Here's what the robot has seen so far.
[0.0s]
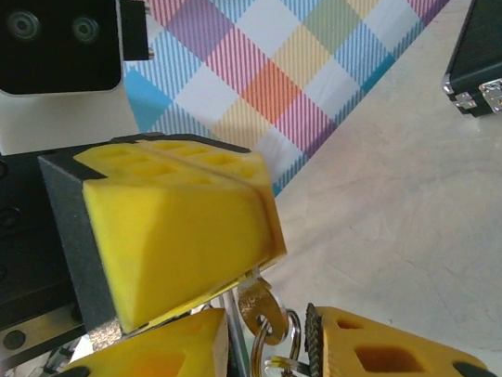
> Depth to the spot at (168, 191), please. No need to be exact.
Approx. 73 millimetres.
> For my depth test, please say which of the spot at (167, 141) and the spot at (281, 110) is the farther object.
The spot at (281, 110).
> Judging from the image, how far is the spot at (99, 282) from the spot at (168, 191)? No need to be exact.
Approx. 31 millimetres.
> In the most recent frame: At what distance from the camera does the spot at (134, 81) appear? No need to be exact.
Approx. 651 millimetres.
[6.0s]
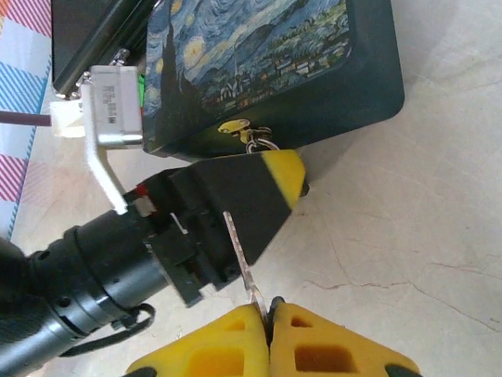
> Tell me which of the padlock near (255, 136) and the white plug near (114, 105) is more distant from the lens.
The padlock.
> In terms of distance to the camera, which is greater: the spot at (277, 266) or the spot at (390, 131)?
The spot at (277, 266).
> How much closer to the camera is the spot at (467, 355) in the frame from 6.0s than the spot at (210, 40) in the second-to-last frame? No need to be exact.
481 millimetres.
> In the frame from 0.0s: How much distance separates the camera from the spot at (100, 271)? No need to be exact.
Approx. 82 millimetres.
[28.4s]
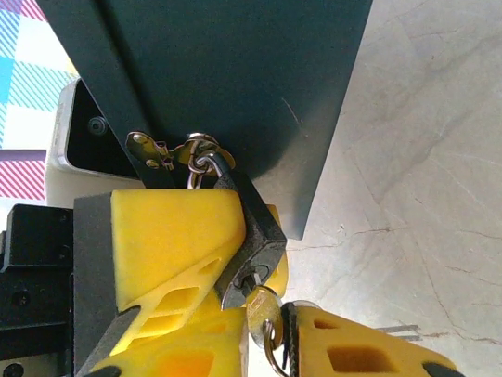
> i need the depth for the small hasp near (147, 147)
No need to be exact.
Approx. 127 millimetres.
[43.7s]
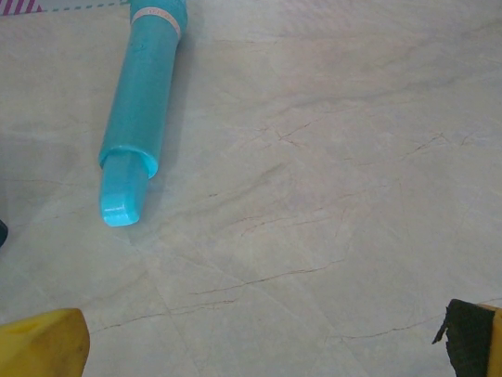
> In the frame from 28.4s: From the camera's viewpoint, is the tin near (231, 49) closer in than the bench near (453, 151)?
Yep.
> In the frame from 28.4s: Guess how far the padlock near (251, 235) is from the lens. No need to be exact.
Approx. 100 millimetres.
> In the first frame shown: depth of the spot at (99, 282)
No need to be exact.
Approx. 85 millimetres.
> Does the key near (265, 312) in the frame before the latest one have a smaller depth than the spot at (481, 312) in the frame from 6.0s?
Yep.
